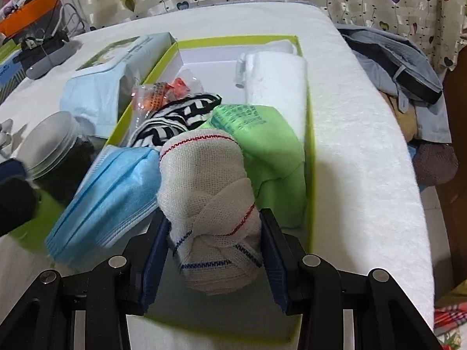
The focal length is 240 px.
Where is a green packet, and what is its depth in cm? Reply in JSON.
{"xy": [264, 143], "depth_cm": 12.1}
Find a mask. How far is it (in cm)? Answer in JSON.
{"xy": [111, 197], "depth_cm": 12.7}
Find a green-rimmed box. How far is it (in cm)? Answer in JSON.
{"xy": [309, 143], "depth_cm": 14.6}
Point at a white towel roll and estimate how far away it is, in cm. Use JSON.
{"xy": [277, 80], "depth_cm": 15.9}
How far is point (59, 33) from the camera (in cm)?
45.1
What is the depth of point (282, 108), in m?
0.152
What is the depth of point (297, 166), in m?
0.123
